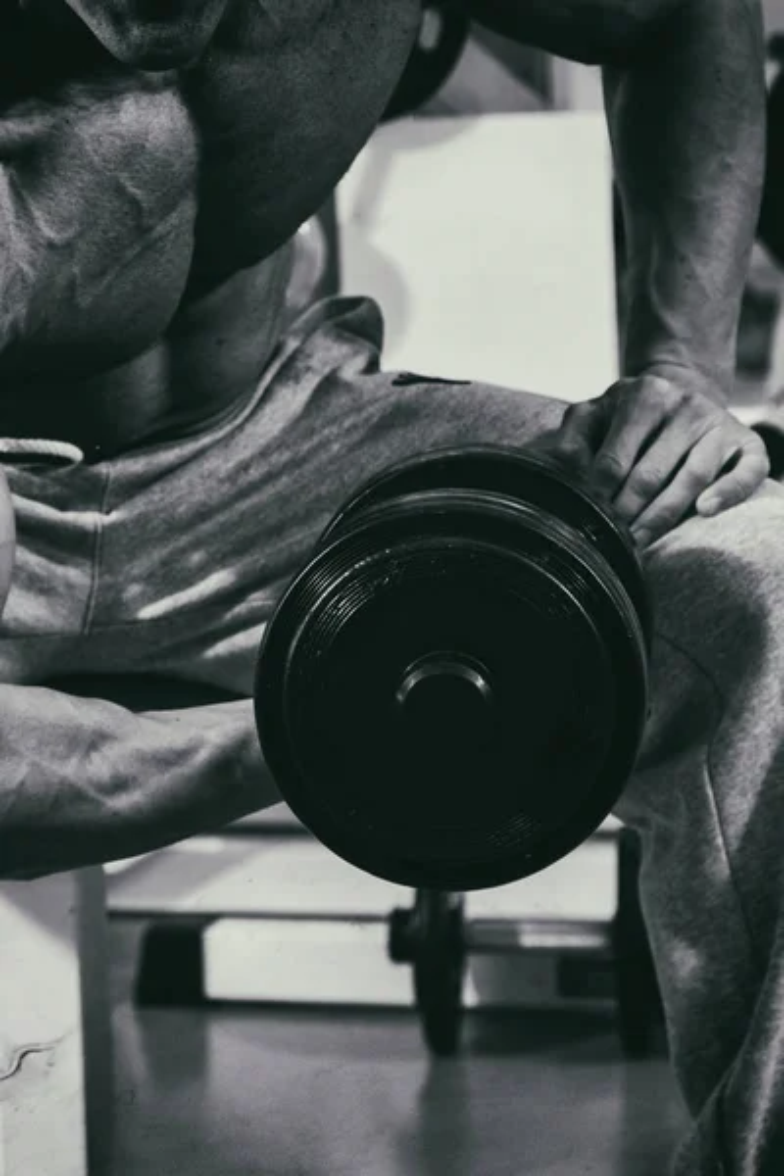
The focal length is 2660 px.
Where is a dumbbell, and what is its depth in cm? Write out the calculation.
Location: (459, 671)
Edges: (392, 879), (530, 447)
Size in pixels = √((530 − 392)² + (879 − 447)²) = 454 px
True size ≈ 25.0 cm
Distance = focal length × true size / size in pixels = 2660 × 25.0 / 454 = 146.5 cm
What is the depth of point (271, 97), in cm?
164.5
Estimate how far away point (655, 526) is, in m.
1.618
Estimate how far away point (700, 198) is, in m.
1.791
